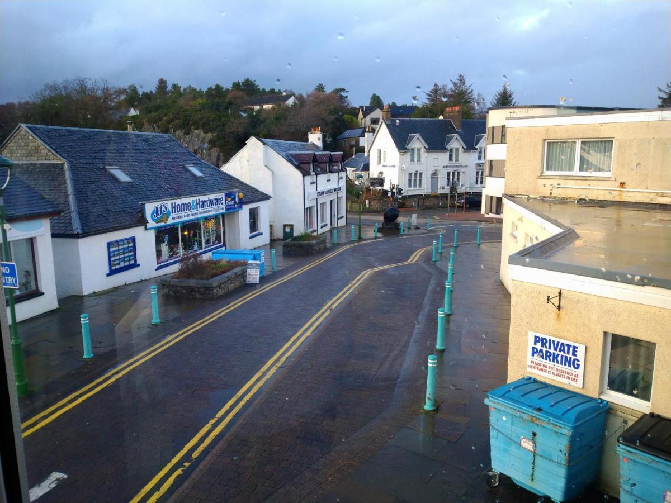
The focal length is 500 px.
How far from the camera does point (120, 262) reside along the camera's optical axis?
1889 centimetres

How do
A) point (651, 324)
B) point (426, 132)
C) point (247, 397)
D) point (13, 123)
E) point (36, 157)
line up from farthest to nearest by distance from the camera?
1. point (426, 132)
2. point (13, 123)
3. point (36, 157)
4. point (247, 397)
5. point (651, 324)

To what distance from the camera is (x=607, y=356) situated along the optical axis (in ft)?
21.1

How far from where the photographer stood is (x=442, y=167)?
192 feet

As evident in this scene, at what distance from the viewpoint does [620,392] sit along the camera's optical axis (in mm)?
6422

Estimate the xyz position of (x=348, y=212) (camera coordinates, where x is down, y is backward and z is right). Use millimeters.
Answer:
(-4045, -51719, 1291)

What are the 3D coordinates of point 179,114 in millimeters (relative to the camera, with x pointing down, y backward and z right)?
(-16555, -61031, -18857)

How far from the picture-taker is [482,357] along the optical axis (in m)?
11.4

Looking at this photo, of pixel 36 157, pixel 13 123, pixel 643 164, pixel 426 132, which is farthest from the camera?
pixel 426 132

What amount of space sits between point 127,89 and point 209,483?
52.4 metres

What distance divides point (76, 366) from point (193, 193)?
14.0 meters

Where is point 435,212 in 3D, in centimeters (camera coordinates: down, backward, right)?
(-411, -5259, 1047)

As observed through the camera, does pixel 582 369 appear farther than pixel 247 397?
No

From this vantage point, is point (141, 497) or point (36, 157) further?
point (36, 157)

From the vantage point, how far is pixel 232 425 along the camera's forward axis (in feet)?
27.6

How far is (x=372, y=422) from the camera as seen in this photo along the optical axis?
8.57 m

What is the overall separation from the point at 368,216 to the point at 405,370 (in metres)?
38.6

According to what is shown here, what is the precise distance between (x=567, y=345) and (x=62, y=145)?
2000cm

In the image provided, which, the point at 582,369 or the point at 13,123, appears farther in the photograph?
the point at 13,123

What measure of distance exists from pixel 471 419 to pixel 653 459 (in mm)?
3592

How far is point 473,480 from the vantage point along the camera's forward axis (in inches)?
268

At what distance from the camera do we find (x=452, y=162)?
194 feet

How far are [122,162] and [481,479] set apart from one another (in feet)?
67.0
